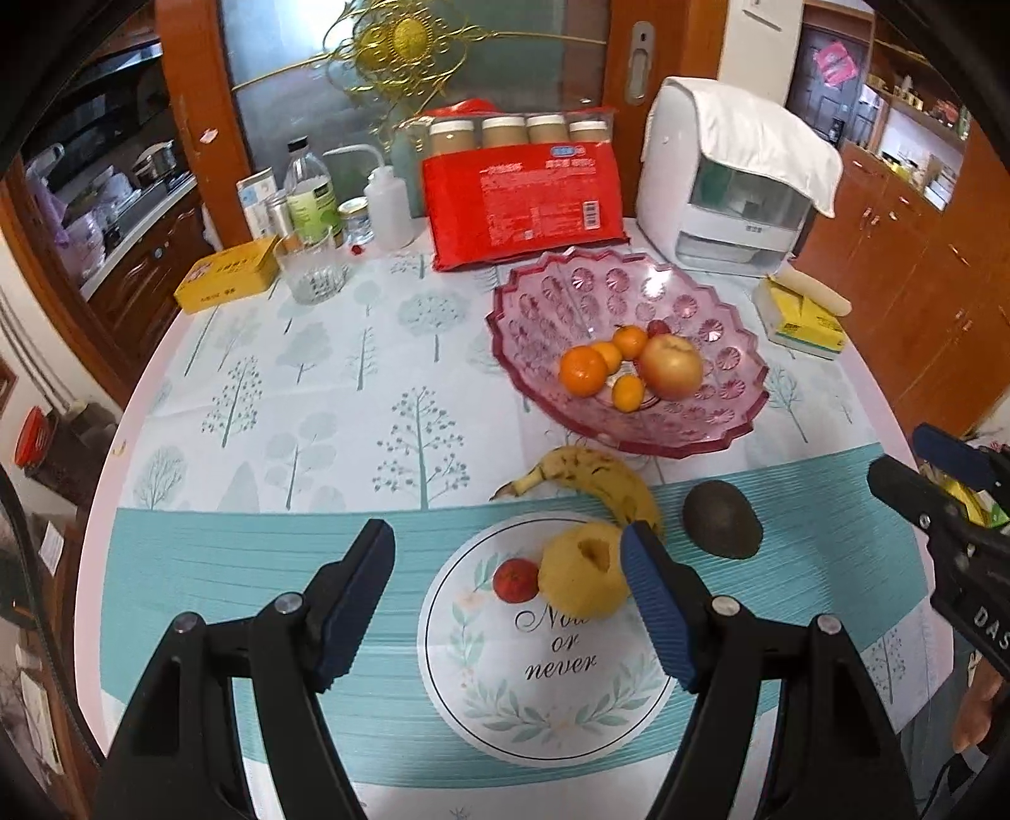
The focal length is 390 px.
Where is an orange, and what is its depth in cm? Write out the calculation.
Pixel: (584, 368)
Edge pixels: (564, 353), (600, 388)
Size in the image = √((600 − 564)² + (388 − 353)²) = 50 px
Physical size ≈ 4.6 cm
Distance = focal length × physical size ÷ size in the image = 390 × 4.6 ÷ 50 = 35.9 cm
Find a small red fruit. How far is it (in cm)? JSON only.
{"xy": [513, 582], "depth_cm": 25.3}
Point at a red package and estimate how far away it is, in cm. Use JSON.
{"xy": [510, 200], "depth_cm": 42.8}
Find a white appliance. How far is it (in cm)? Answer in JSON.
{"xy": [759, 189], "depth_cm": 38.6}
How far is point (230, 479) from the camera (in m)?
0.317
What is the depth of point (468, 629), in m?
0.258
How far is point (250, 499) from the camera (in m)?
0.307
